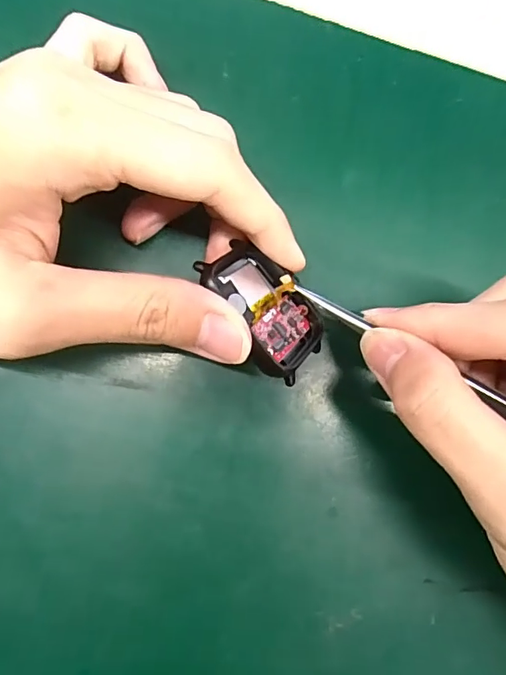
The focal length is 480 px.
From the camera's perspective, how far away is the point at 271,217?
0.155 metres

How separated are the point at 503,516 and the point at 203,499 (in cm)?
10.0

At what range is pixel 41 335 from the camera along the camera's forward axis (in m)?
0.127

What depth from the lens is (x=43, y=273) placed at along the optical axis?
0.127 metres

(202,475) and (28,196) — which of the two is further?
(202,475)

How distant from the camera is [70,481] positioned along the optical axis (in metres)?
0.177

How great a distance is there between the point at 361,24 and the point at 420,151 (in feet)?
0.188

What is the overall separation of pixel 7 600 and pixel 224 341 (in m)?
0.124

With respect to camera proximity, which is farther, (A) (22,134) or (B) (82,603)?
(B) (82,603)

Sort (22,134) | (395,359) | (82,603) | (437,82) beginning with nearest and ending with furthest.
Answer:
(22,134)
(395,359)
(82,603)
(437,82)

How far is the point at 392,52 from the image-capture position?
0.199 m

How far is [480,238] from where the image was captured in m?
0.199

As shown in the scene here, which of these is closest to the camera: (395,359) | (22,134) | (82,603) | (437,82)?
(22,134)

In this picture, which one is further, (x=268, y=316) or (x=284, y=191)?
(x=284, y=191)

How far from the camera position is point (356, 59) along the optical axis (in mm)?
198

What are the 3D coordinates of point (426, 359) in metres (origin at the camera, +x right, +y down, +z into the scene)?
(0.052, 0.007, 0.145)

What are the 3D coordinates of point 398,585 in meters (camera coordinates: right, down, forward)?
(0.055, 0.094, 0.184)

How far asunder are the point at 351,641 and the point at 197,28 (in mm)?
243

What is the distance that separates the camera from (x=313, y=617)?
18.0 cm

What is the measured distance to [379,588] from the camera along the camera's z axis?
0.602ft

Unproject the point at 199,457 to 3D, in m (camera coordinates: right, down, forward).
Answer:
(-0.020, 0.045, 0.182)

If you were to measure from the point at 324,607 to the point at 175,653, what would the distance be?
0.057 meters

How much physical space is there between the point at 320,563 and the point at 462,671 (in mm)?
68
